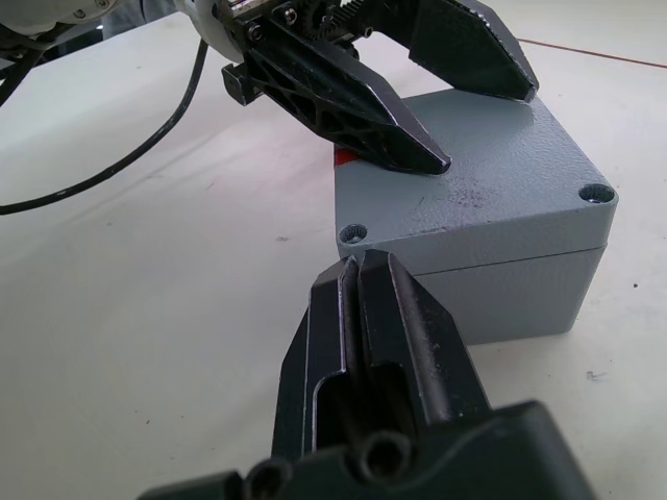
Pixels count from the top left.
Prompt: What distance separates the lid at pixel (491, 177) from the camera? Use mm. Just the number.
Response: 111

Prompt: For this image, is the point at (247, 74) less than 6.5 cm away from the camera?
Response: no

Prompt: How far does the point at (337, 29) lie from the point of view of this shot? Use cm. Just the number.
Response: 14.0

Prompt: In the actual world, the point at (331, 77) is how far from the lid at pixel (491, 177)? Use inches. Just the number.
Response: 2.2

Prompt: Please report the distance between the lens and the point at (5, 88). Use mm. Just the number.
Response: 219

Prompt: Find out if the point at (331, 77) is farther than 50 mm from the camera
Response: yes

